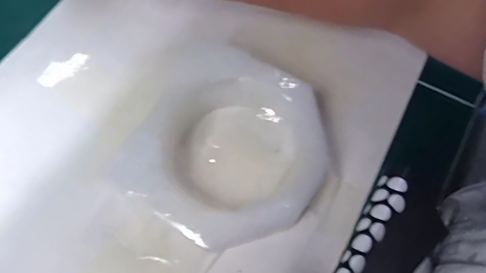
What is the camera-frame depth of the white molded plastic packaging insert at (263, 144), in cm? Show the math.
Opposite edges: (291, 75), (184, 235)
Actual span across the view ≈ 15.1 cm
Span in the image = sqrt((291 - 184)^2 + (235 - 75)^2) = 192 px
Focal length ≈ 370 px
Distance = focal length * actual span / span in the image = 370 * 15.1 / 192 = 29.1 cm
